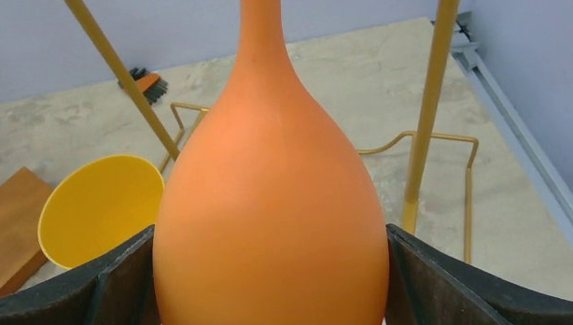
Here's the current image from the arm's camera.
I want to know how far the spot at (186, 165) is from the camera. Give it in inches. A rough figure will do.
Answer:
roughly 4 in
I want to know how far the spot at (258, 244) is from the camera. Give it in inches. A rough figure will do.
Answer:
roughly 3 in
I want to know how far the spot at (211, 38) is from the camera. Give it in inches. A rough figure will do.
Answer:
roughly 22 in
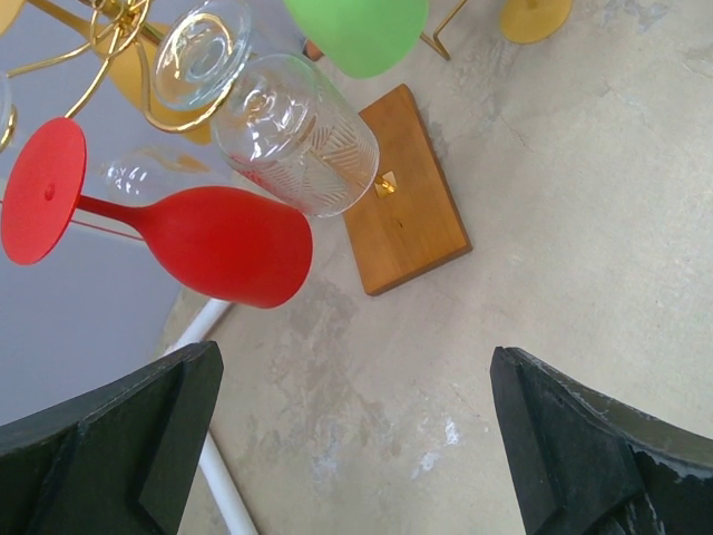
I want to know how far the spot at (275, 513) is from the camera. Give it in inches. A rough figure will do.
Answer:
roughly 21 in
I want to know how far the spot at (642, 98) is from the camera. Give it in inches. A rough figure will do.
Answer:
roughly 16 in
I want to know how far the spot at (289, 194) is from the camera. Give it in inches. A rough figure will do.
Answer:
roughly 11 in
